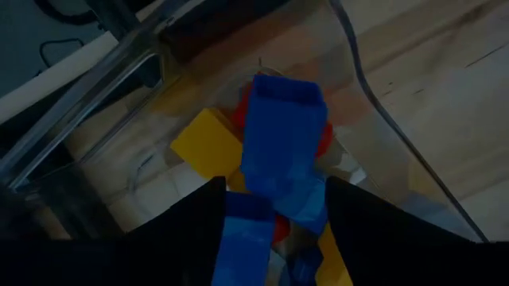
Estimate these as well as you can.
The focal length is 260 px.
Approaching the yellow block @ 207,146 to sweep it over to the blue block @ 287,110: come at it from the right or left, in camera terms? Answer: left
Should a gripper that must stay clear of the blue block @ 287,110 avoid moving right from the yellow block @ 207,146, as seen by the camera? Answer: yes
